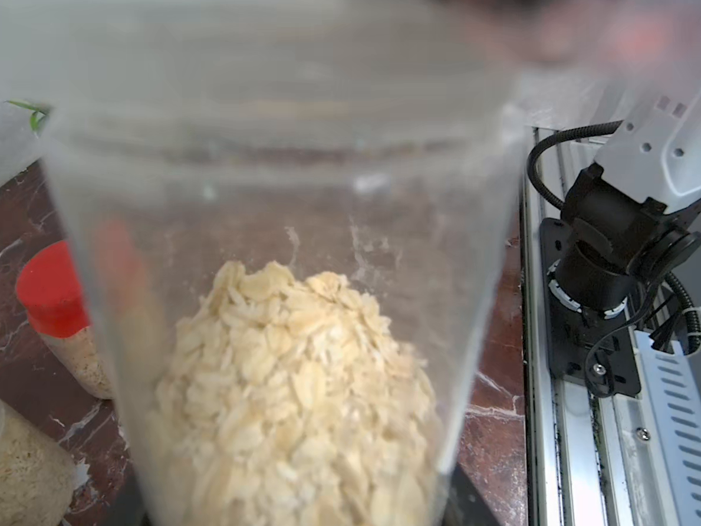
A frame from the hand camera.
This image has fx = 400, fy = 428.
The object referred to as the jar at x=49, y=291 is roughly 10.3 cm long.
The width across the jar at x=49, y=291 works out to 3.7 cm.
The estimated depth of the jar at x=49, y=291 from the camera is 28.1 cm.
